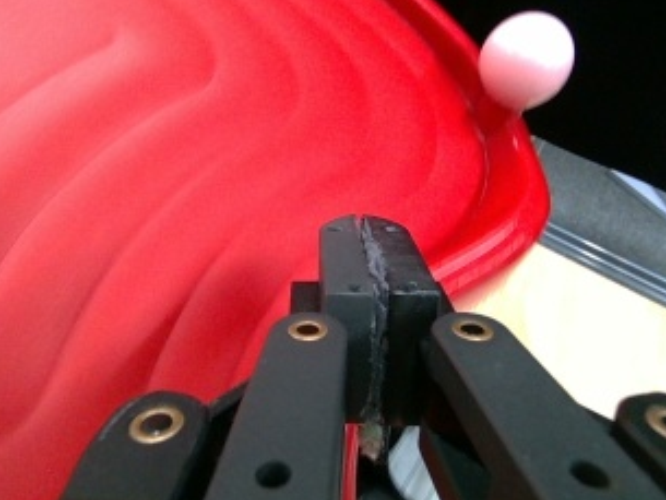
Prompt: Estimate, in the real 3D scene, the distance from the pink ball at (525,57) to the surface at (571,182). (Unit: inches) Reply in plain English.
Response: Between the pink ball at (525,57) and the surface at (571,182), the distance is 54.3 inches.

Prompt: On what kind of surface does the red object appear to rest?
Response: A pale, wood-toned surface.

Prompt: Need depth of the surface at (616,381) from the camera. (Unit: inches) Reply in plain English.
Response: From where the picture was taken, the surface at (616,381) is about 19.2 inches away.

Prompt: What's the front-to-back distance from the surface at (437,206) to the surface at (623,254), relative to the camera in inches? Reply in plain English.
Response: In this image, the surface at (623,254) is behind the surface at (437,206) by roughly 43.0 inches.

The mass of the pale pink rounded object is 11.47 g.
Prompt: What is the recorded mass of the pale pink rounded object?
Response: 11.47 g

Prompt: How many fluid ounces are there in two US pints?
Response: There are 32 US fluid ounces in two US pints.

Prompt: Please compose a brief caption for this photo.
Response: A closed black gripper hovers over a ridged red surface with a pale pink ball-like object at its edge.

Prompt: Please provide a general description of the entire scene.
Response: A black gripper with its jaws closed extends into view from the bottom of the photo, above a large, glossy red object with curved ridges. A pale pink, rounded object is visible at the red object's edge in the upper right. Beyond it are a pale, wood-toned surface, a grey area and a dark background.

